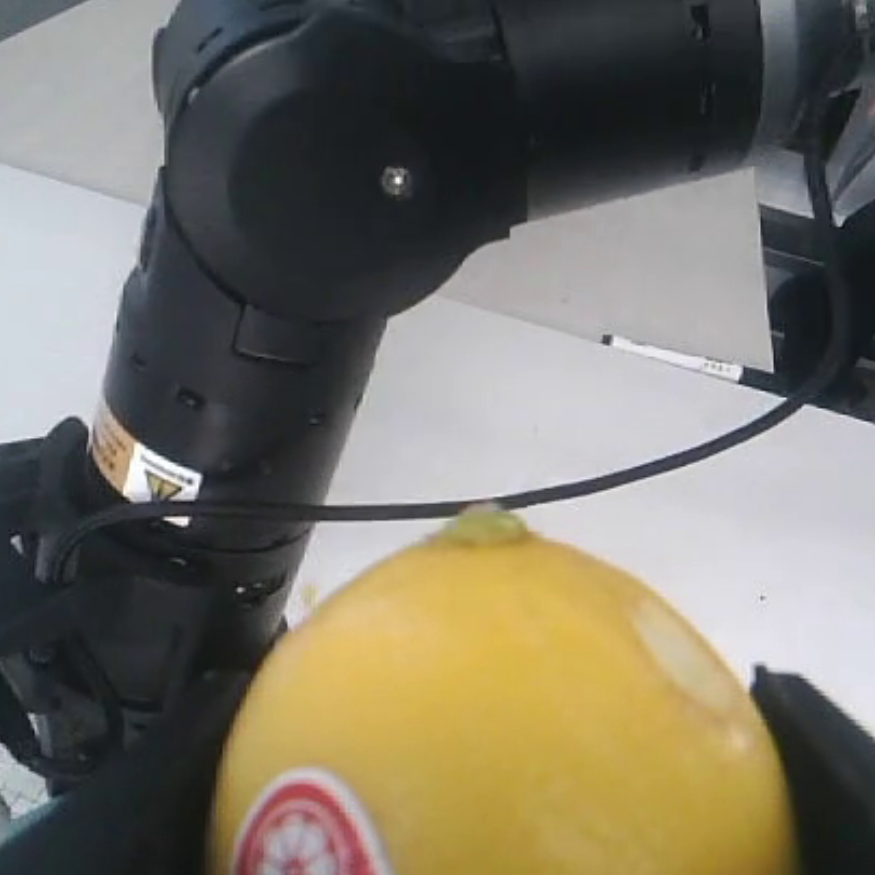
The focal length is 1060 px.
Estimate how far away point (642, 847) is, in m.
0.08
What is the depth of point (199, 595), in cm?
25.9
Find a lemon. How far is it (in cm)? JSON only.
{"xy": [513, 793], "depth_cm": 8.0}
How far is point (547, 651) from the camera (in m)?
0.09
